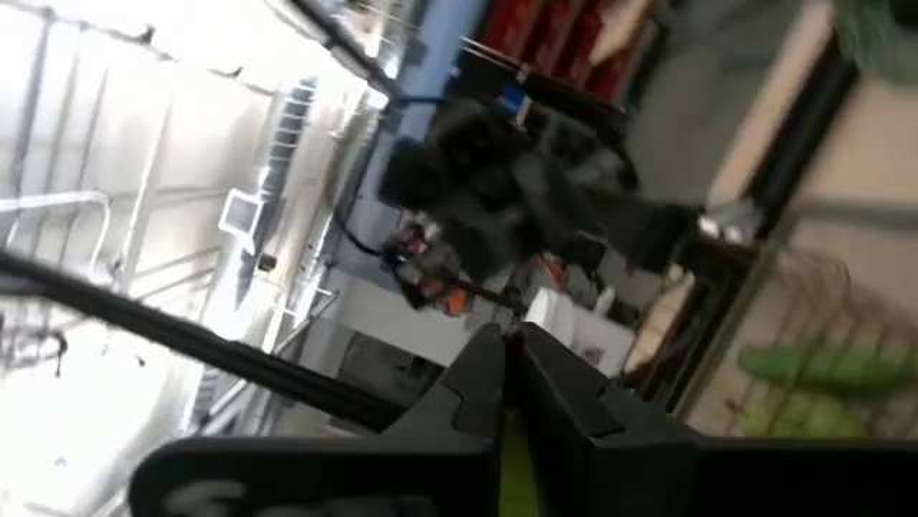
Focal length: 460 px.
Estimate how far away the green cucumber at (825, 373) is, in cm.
38.5
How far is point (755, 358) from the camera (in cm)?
45.9
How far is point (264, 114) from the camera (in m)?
3.78
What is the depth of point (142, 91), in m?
2.53
